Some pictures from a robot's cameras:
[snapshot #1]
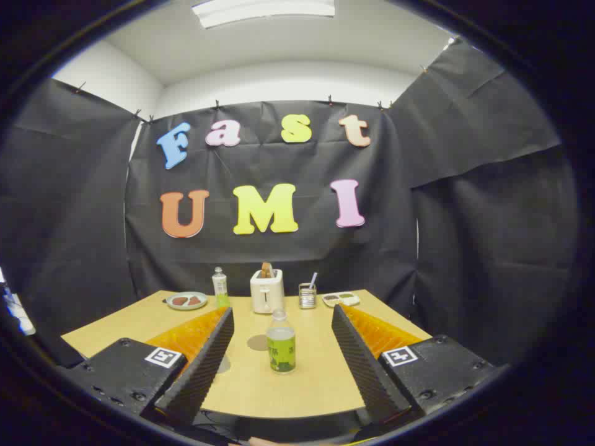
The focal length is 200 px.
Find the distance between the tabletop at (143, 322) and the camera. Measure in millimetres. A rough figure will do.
464 millimeters
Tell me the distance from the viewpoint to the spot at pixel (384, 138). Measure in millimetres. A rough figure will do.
1130 millimeters
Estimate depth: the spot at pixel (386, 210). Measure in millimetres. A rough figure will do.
1085 millimeters
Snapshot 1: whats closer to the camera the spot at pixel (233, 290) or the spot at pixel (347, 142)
the spot at pixel (233, 290)
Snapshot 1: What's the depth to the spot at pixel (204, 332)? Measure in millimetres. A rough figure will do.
95 millimeters
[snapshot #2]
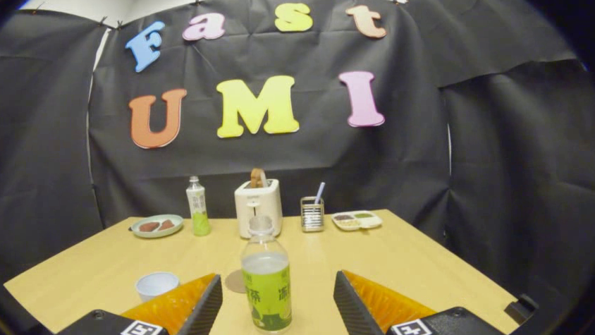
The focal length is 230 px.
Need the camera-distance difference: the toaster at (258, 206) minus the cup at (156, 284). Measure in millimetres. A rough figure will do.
375 millimeters
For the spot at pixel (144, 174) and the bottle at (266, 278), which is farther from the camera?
the spot at pixel (144, 174)
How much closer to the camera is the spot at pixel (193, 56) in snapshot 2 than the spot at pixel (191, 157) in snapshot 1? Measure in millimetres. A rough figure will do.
159 millimeters
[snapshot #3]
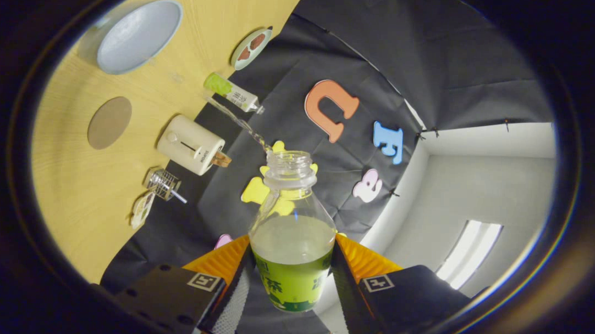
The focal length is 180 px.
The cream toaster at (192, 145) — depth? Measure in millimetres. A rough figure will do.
403 millimeters
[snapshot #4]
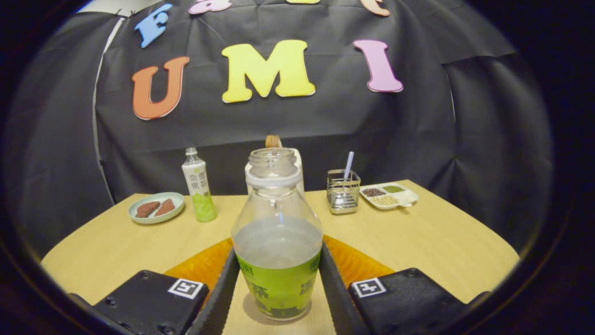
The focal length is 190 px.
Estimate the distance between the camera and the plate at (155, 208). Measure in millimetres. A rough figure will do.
454 millimeters
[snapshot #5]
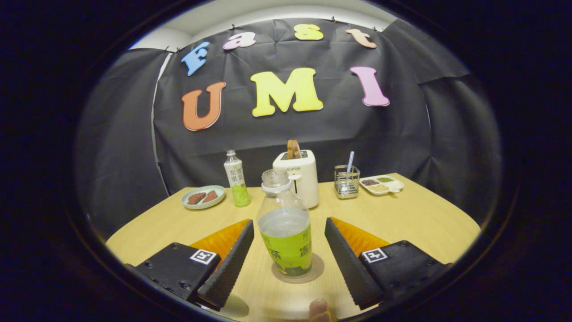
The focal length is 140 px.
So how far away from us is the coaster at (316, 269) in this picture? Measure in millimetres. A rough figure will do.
187 millimeters
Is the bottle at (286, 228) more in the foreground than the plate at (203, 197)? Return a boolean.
true
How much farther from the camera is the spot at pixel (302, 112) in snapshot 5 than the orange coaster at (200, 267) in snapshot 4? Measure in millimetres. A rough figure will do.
544 millimeters
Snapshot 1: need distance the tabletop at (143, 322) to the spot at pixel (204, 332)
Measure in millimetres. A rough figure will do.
704 millimeters
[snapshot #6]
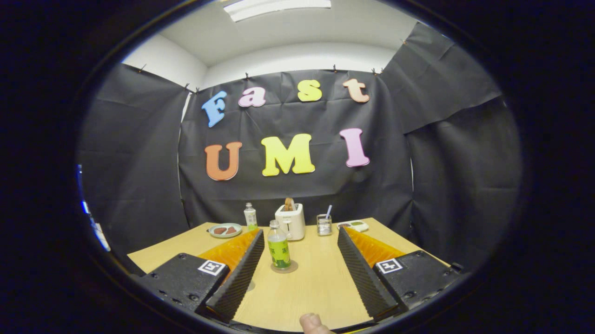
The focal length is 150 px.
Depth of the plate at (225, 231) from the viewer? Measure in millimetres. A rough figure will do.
714 millimeters
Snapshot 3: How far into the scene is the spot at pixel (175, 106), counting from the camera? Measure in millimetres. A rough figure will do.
419 millimeters
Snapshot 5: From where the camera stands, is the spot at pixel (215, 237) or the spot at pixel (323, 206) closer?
the spot at pixel (215, 237)
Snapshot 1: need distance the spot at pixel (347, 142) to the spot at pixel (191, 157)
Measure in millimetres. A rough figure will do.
991 millimeters
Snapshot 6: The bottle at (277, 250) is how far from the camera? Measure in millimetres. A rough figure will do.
388 millimeters
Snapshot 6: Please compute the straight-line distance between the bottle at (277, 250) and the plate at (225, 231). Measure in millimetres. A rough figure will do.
505 millimeters
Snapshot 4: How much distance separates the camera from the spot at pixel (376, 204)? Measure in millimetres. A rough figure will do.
459 millimeters
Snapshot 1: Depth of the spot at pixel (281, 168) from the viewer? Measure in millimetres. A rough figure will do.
1097 millimeters
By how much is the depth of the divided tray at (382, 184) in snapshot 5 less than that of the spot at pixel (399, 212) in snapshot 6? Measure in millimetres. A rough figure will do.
407 millimeters
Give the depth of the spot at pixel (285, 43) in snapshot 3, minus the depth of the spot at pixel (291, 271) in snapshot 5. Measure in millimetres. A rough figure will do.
506 millimeters
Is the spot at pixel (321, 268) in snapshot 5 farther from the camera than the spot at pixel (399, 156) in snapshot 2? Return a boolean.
false
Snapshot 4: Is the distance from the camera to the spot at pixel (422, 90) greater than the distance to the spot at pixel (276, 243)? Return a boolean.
true
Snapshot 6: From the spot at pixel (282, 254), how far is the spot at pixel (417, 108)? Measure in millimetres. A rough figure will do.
1195 millimeters
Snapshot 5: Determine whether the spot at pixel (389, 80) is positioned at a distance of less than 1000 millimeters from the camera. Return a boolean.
true
